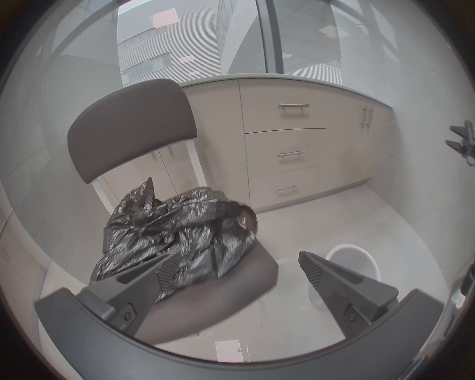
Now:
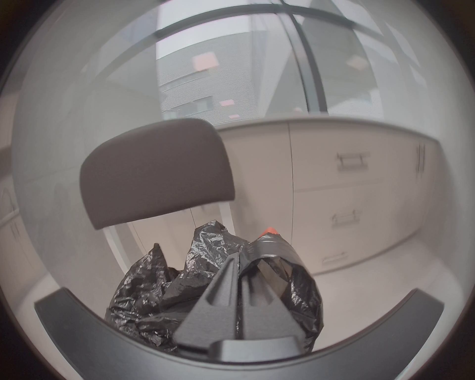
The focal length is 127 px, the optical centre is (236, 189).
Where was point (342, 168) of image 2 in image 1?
[284, 115]
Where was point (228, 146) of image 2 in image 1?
[189, 99]
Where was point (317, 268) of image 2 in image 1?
[272, 199]
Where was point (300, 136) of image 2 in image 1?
[248, 89]
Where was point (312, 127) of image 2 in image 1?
[258, 82]
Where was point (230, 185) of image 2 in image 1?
[193, 126]
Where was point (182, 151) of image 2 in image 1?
[156, 103]
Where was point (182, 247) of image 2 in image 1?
[158, 194]
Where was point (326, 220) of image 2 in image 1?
[274, 157]
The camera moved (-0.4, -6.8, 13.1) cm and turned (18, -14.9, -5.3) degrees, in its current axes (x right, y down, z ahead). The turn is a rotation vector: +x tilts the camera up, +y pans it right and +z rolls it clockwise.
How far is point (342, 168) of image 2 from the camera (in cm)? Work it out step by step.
Same point in image 1: (284, 115)
Lens distortion: too large to triangulate
Depth ≈ 36.4 cm
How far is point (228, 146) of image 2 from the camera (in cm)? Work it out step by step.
Same point in image 1: (189, 99)
Lens distortion: too large to triangulate
Depth ≈ 38.9 cm
